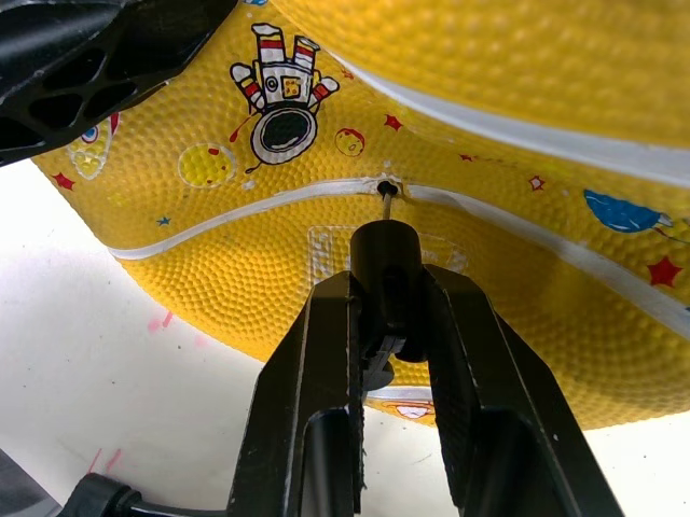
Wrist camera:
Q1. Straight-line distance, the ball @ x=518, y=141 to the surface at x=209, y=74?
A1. 7.2 centimeters.

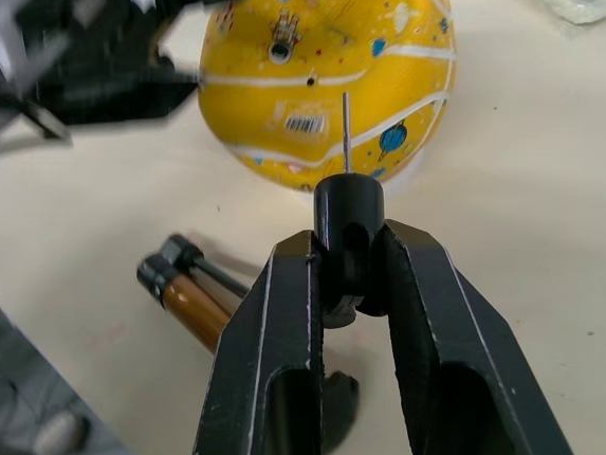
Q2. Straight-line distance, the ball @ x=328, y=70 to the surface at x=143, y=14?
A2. 11.6 centimeters.

